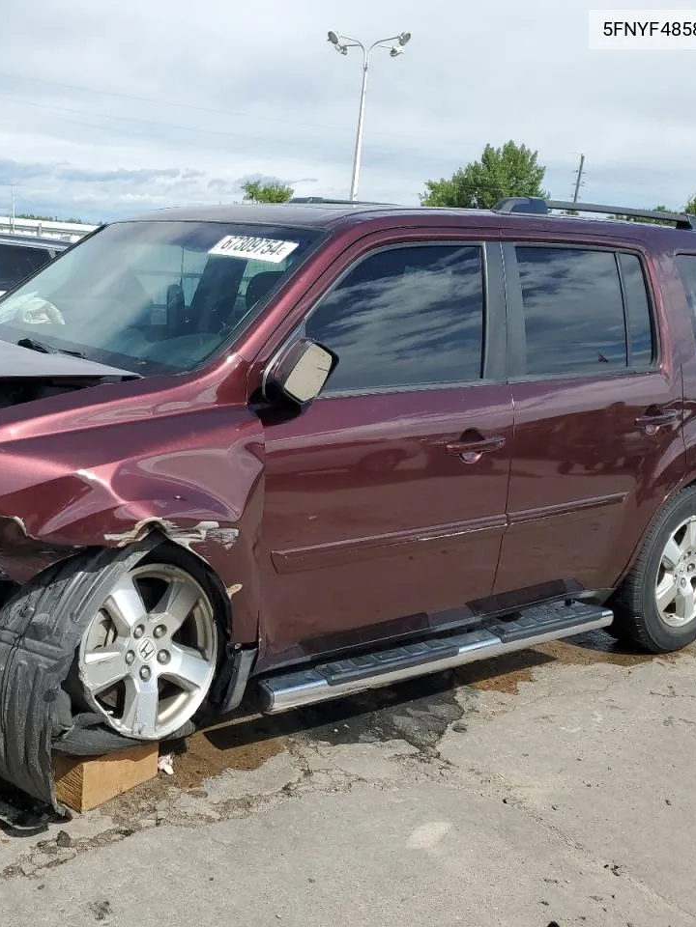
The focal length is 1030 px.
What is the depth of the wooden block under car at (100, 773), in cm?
330.3
